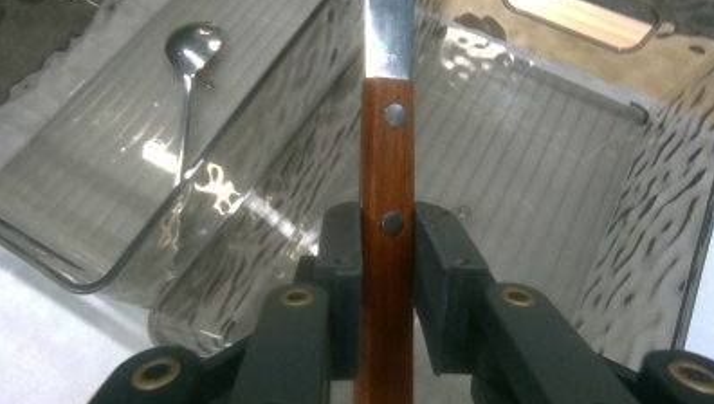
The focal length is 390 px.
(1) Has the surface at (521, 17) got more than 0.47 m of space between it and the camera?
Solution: no
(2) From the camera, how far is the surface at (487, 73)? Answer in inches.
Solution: 10.5 in
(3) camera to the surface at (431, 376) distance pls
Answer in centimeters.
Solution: 19.3 cm
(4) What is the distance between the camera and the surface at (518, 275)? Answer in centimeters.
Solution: 21.3 cm
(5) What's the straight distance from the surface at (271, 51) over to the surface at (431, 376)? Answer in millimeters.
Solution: 226 mm
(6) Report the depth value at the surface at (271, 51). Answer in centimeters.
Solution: 27.0 cm
